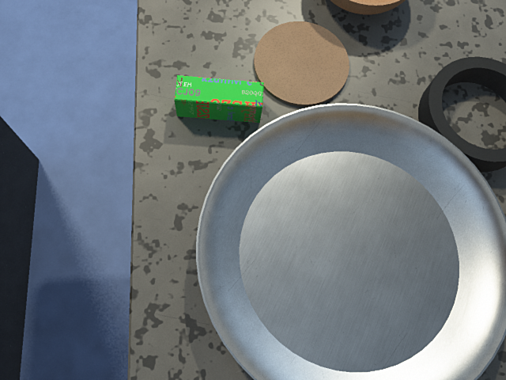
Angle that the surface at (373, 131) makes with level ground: 32°
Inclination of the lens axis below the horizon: 71°
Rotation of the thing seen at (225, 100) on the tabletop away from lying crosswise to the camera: 3°
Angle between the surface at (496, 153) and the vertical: 90°
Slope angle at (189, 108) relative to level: 90°
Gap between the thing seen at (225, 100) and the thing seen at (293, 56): 9 mm
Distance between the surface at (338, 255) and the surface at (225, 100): 151 mm
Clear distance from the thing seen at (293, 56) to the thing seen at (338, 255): 24 mm
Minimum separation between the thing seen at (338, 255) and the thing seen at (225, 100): 14 mm
